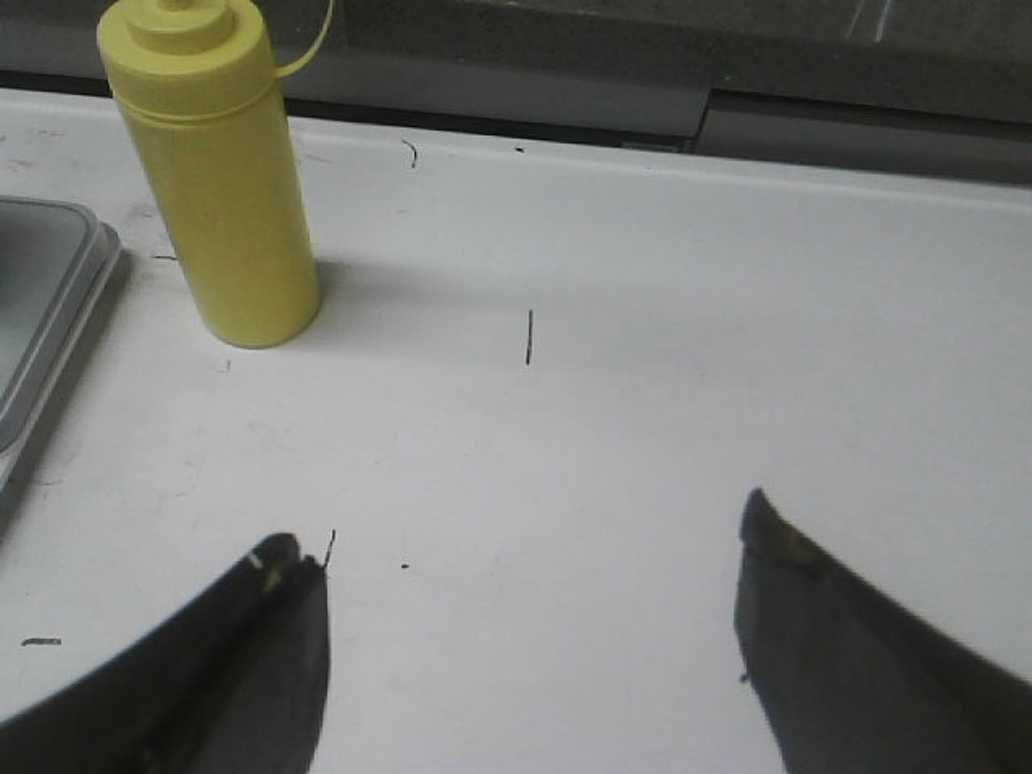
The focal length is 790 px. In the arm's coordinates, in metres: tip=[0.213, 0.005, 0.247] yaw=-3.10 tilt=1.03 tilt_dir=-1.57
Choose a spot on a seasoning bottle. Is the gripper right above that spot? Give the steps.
Seasoning bottle: pixel (215, 179)
Where the gripper would land: below the image
Gap right in the image ≈ -0.115 m
Gap up in the image ≈ 0.210 m
Image right, in the arm's axes = (cos(yaw), sin(yaw)) = (cos(-3.10), sin(-3.10)) = (-0.999, -0.042)
Image up, in the arm's axes = (-sin(yaw), cos(yaw)) = (0.042, -0.999)
Move = gap right × image right + gap up × image up = -0.115 × (-0.999, -0.042) + 0.210 × (0.042, -0.999) = (0.124, -0.205) m
Target = tip + move = (0.213, 0.005) + (0.124, -0.205) = (0.337, -0.200) m
Distance to move = √(0.124² + (-0.205)²) = 0.240 m
Lined up (within 0.02 m)? 0.240 ≥ 0.02, so no
